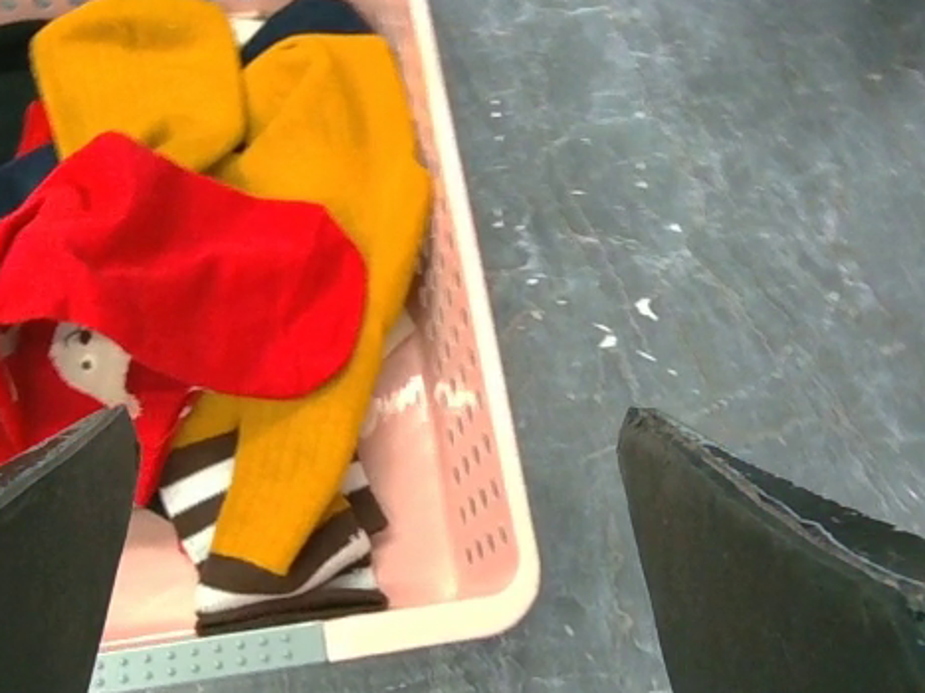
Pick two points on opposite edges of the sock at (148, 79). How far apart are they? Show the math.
True span ~ 8.3 cm
Opposite edges: (34, 79), (238, 79)
Span in the image = 238 - 34 = 204 px
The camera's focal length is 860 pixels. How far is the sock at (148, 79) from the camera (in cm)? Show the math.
Distance = focal length * true span / span in the image = 860 * 8.3 / 204 = 35.0 cm
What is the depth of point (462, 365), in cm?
30.2
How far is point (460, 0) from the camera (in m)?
0.443
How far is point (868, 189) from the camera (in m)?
0.419
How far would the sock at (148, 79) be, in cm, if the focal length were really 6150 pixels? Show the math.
Distance = focal length * true span / span in the image = 6150 * 8.3 / 204 = 250.2 cm
